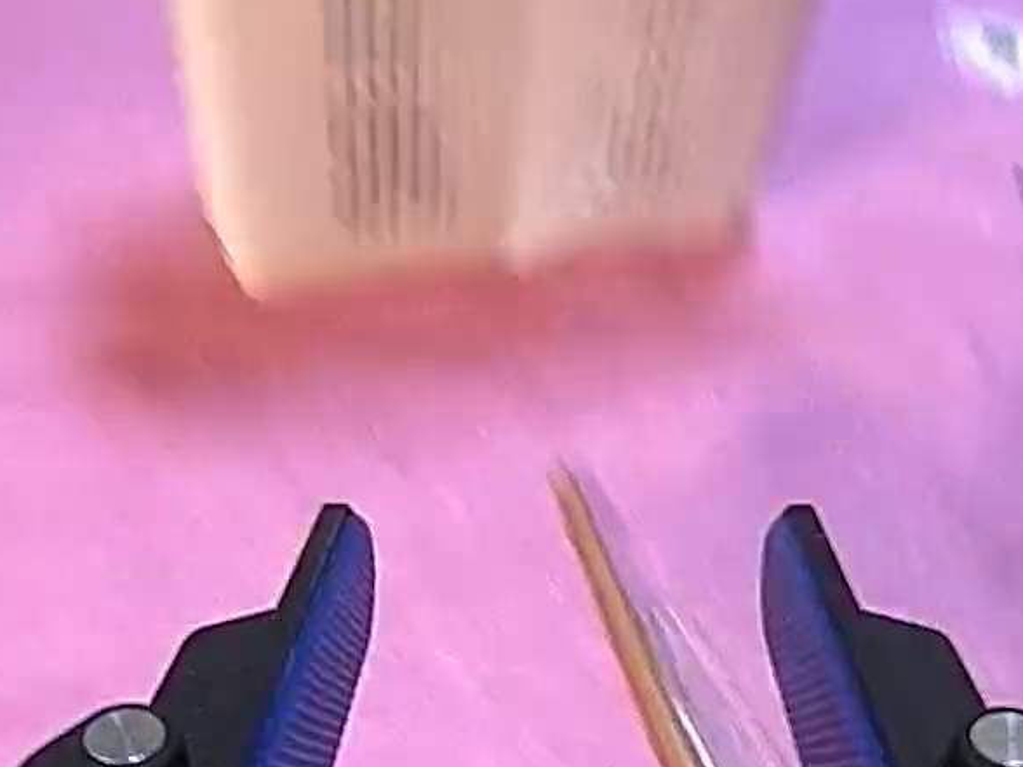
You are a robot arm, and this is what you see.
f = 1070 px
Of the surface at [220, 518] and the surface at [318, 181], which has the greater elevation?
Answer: The surface at [318, 181].
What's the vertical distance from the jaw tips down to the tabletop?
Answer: 0.067 m.
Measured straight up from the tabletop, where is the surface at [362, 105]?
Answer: 0.054 m.
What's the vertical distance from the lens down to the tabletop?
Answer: 0.183 m.
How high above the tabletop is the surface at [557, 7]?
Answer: 0.075 m.
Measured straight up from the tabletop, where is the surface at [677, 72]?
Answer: 0.056 m.
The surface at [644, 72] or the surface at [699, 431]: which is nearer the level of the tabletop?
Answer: The surface at [699, 431].
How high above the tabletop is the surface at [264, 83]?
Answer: 0.062 m.
